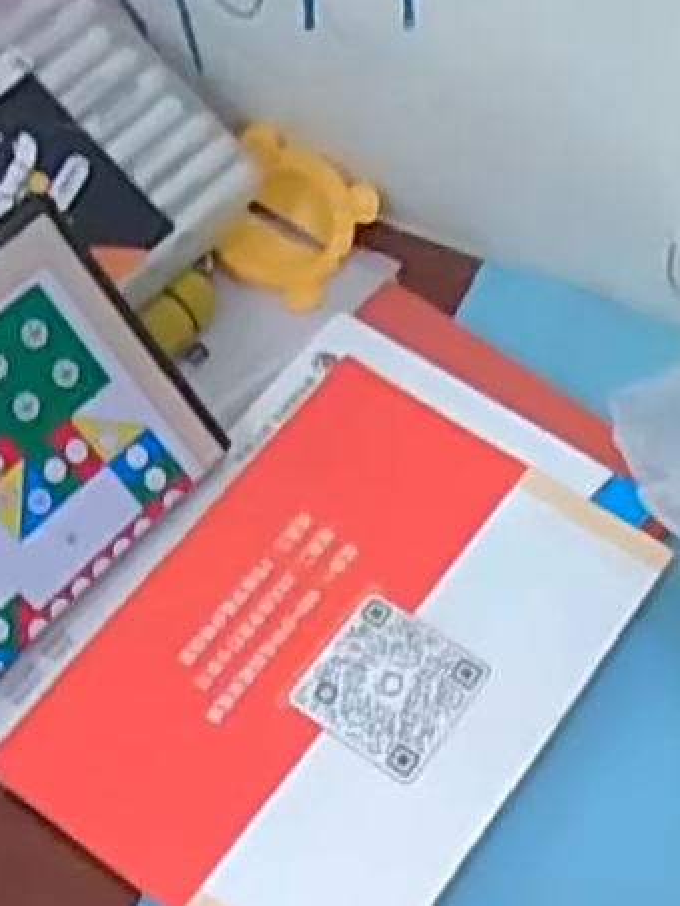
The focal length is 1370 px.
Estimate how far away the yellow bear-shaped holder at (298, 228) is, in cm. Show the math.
Opposite edges: (239, 133), (381, 211)
Physical span ≈ 6.5 cm
Apparent span = √((381 − 239)² + (211 − 133)²) = 162 px
Depth = focal length × physical span ÷ apparent span = 1370 × 6.5 ÷ 162 = 55.0 cm
